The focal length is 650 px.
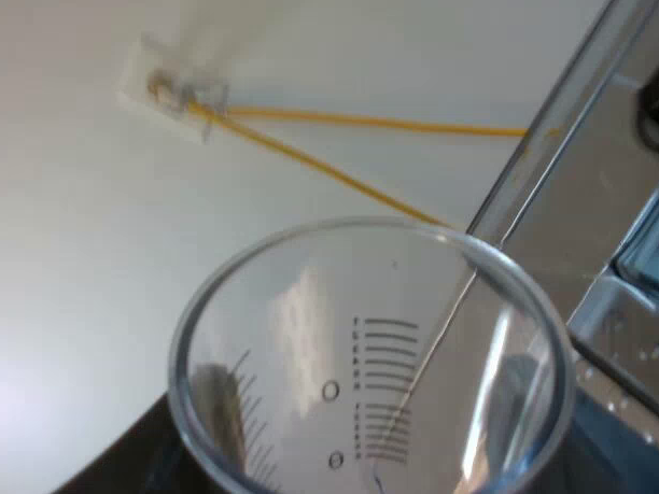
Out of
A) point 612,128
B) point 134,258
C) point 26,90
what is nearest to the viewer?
point 612,128

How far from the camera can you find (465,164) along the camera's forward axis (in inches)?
37.01

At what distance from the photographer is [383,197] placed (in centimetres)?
90.6

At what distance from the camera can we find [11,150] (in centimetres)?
78.0

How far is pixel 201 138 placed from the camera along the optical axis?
32.91 inches

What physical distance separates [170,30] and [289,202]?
25.6 cm

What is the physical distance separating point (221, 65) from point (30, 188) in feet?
0.90

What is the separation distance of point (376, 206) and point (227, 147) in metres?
0.22

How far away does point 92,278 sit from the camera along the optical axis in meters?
0.85

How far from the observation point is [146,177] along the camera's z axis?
83.0 centimetres

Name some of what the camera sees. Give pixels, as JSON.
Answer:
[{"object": "measuring glass", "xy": [367, 389]}]

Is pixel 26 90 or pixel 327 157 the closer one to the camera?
pixel 26 90

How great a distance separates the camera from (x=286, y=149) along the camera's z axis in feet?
2.80

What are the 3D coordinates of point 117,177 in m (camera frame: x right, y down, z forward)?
(-0.261, -0.086, 0.821)

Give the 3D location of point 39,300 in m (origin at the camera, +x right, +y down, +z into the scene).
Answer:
(-0.366, 0.068, 0.839)

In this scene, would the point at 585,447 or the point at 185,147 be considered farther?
the point at 185,147

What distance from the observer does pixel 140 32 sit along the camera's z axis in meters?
0.78

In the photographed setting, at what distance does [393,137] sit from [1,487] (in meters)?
0.72
